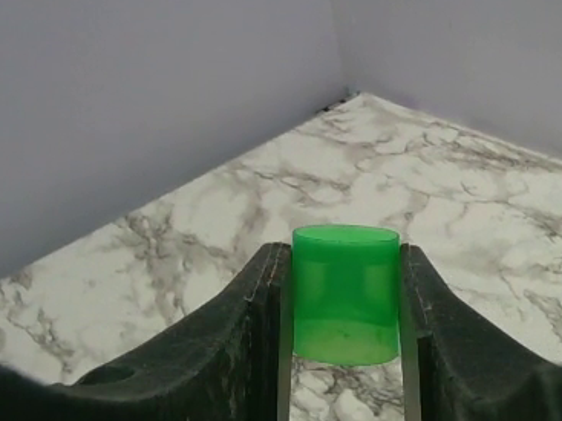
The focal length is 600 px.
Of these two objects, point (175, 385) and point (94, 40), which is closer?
point (175, 385)

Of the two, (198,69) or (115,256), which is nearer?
(115,256)

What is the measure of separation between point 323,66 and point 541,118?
34.0 cm

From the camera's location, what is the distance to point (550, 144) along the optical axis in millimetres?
611

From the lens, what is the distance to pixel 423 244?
55.0 centimetres

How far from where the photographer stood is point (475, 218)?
561mm

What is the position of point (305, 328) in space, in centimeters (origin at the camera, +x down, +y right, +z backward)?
(2.7, 0.6, -14.0)

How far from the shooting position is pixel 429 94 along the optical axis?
0.74m

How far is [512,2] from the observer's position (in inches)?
22.13

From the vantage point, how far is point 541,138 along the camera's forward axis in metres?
0.62

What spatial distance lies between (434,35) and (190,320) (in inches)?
25.51

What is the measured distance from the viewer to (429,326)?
0.296 feet

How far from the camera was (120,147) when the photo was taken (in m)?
0.72

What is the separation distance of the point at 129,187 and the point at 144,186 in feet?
0.06

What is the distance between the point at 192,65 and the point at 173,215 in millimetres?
187

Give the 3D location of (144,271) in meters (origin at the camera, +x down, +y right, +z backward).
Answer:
(0.059, -0.130, -0.613)

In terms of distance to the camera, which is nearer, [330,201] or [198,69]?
[330,201]

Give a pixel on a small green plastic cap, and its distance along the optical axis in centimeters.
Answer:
[345,299], 13.6 centimeters
